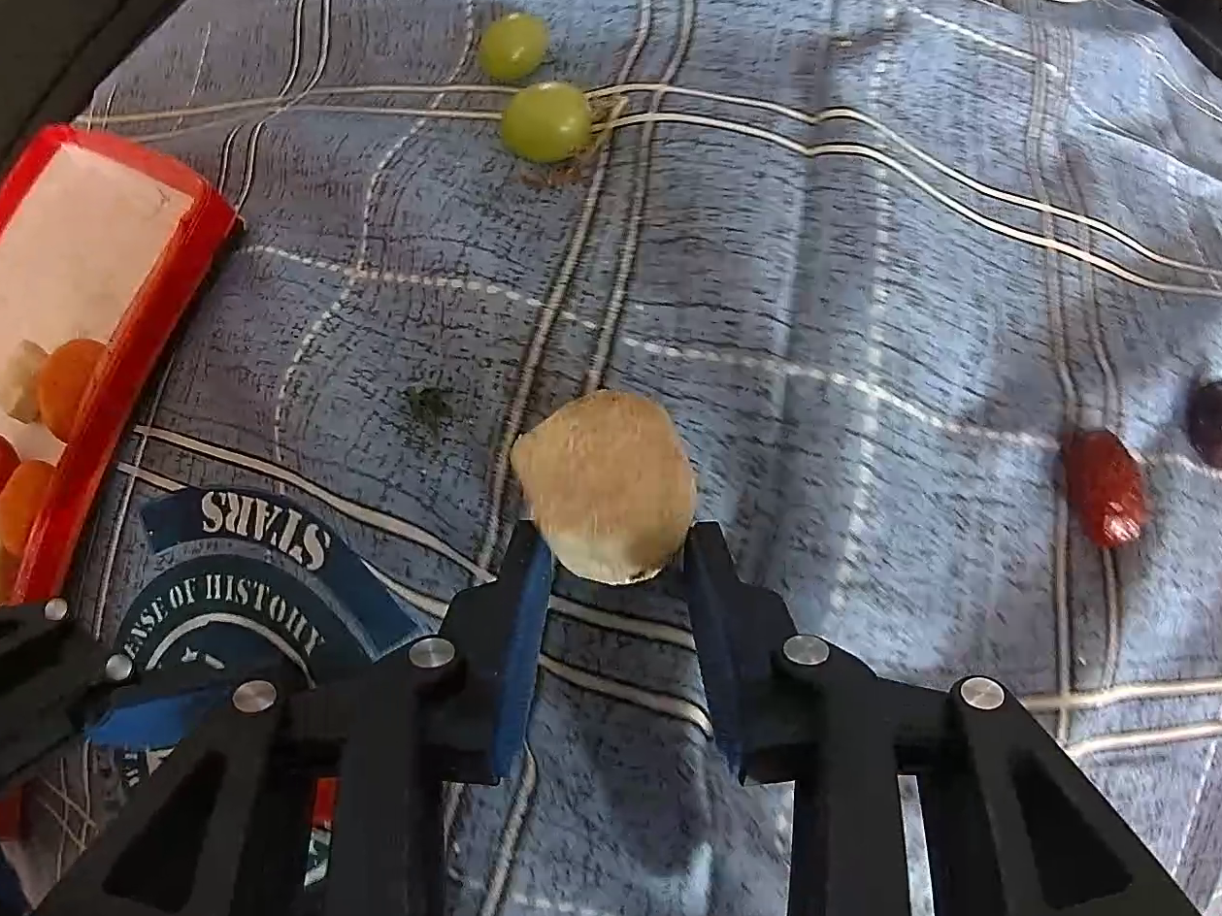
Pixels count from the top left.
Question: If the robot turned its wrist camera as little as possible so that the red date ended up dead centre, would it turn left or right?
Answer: right

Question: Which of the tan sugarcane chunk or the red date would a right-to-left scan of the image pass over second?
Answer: the tan sugarcane chunk

